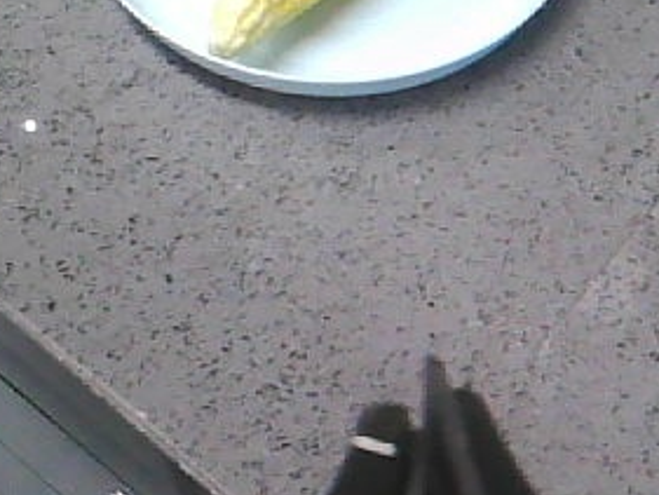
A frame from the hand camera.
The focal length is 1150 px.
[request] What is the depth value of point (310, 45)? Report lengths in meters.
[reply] approximately 0.403 m
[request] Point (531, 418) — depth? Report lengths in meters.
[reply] approximately 0.339 m
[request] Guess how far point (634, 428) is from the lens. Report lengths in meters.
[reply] approximately 0.337 m
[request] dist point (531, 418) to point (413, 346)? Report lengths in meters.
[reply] approximately 0.041 m
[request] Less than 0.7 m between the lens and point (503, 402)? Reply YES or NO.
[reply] YES
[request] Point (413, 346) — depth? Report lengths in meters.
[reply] approximately 0.350 m
